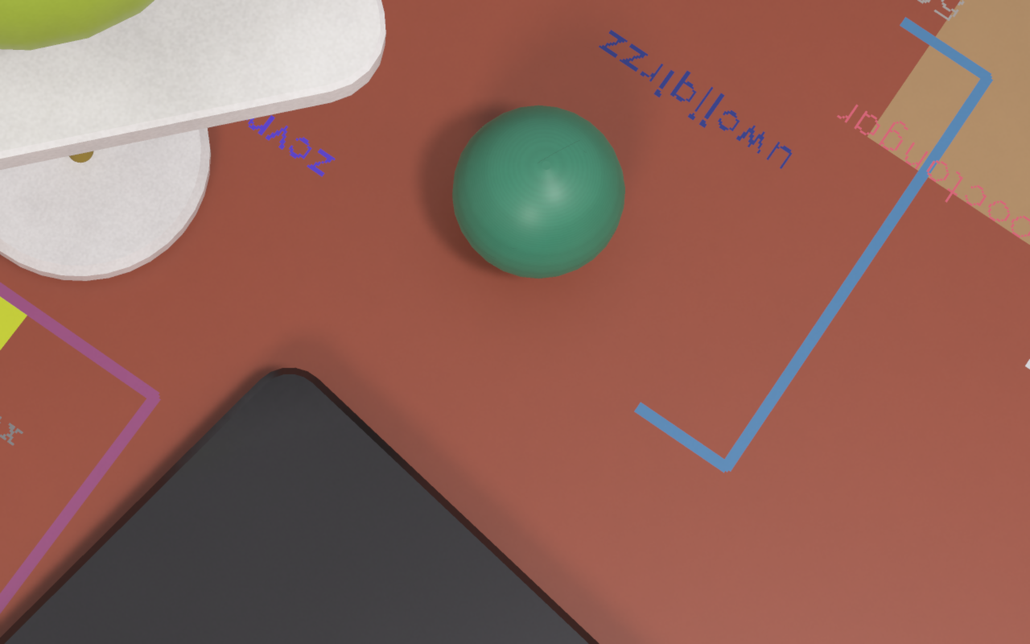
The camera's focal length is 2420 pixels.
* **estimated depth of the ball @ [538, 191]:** 53.9 cm.
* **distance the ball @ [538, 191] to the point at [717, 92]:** 7.2 cm.
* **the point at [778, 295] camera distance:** 57.8 cm.
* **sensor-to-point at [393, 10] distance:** 58.8 cm.
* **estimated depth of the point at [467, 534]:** 54.6 cm.
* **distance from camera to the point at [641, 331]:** 57.3 cm.
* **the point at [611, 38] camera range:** 59.1 cm.
